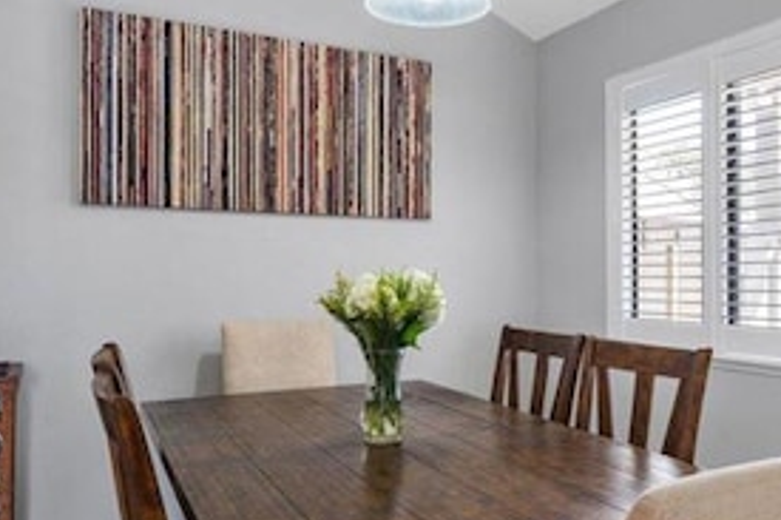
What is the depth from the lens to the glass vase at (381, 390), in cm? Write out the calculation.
Edges: (382, 347), (381, 445)
True size parallel to the image plane ≈ 23.6 cm
Size in the image = sqrt((382 - 381)^2 + (445 - 347)^2) = 98 px
Focal length ≈ 740 px
Depth = focal length * true size / size in the image = 740 * 23.6 / 98 = 178.2 cm
